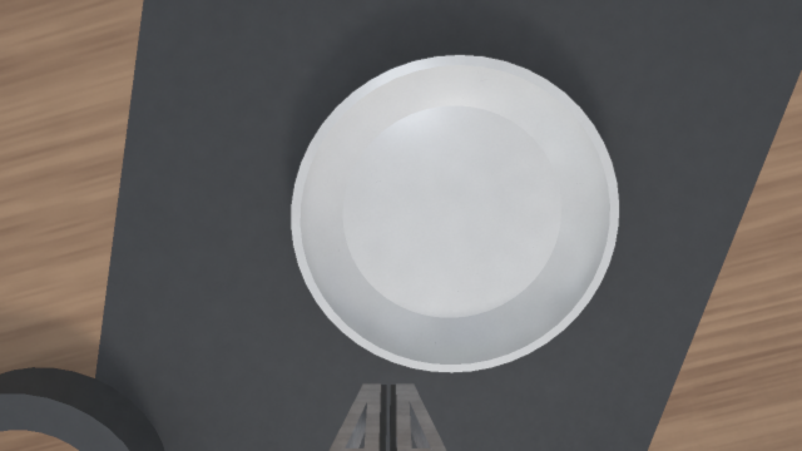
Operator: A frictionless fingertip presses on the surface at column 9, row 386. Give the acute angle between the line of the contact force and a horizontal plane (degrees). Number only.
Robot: 0
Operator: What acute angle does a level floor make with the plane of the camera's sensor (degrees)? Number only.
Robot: 16
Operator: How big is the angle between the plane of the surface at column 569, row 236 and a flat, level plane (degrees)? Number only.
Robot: 32
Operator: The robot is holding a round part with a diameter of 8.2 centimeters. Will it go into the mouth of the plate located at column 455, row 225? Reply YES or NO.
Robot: YES.
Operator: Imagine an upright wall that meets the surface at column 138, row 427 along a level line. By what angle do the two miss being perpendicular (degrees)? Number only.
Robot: 90
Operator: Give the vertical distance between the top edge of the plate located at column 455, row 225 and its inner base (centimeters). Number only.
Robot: 1.4
